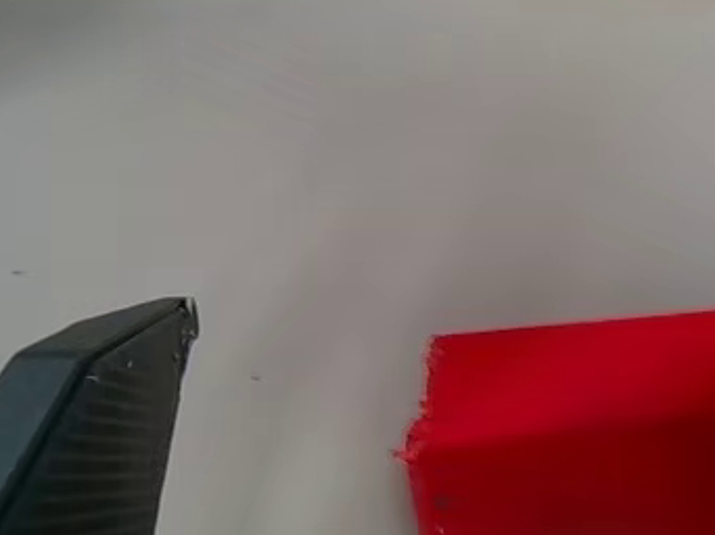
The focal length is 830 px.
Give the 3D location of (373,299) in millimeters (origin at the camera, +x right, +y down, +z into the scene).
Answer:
(4, 8, 203)

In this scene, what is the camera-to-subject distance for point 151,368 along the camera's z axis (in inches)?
3.58

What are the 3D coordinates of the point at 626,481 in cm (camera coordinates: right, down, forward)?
(5.5, 4.4, 16.4)

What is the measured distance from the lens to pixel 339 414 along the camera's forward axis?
0.582 feet

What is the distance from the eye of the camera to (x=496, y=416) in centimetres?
16.9

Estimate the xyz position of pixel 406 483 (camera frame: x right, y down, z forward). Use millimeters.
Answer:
(10, 44, 166)

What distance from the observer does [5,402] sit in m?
0.072

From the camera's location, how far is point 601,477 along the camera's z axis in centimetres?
16.5

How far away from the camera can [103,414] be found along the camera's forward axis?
0.077m

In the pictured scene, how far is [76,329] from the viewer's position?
8.8 cm

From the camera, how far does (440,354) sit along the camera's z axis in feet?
0.510

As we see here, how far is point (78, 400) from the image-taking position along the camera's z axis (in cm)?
7.2
